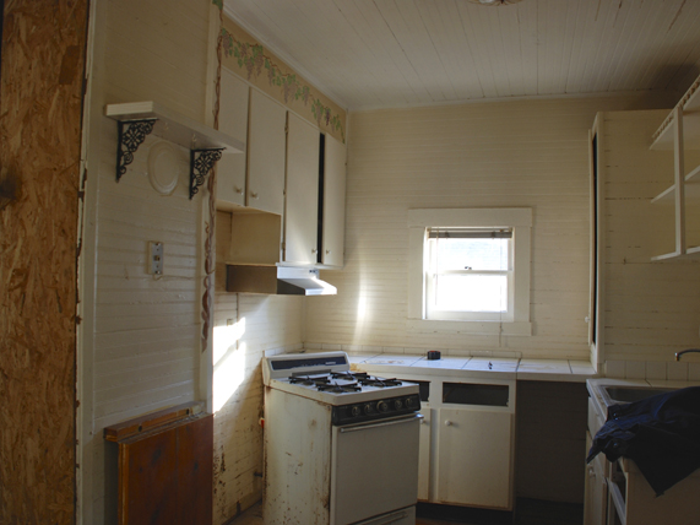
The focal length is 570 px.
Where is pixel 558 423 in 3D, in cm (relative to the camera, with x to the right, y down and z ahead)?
(151, 117, 414)

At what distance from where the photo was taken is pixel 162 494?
6.74 ft

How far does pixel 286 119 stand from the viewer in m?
3.64

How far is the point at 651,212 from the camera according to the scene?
3.50 m

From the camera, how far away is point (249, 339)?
373 cm

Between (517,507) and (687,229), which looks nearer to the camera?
(687,229)

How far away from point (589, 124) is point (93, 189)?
3584 mm

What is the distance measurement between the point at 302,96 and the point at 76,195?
2.33 m

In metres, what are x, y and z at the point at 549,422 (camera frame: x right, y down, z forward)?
(1.45, 1.16, 4.15)

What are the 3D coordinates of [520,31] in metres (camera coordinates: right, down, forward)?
(0.95, -1.29, 3.19)

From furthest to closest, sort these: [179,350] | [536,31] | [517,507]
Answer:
[517,507] > [536,31] > [179,350]

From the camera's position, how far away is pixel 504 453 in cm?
364

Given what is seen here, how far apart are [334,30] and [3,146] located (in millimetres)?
1939

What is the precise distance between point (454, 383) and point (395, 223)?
138cm

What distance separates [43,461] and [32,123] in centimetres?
111

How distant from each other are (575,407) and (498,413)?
818mm

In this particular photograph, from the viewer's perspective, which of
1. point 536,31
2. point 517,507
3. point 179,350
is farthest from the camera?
point 517,507

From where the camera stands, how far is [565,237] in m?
4.22

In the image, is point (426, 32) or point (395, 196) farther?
point (395, 196)

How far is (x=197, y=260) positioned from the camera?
2.40m

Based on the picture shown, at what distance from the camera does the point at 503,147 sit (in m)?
4.37

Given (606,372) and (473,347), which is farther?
(473,347)

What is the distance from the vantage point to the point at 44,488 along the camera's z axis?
187 centimetres
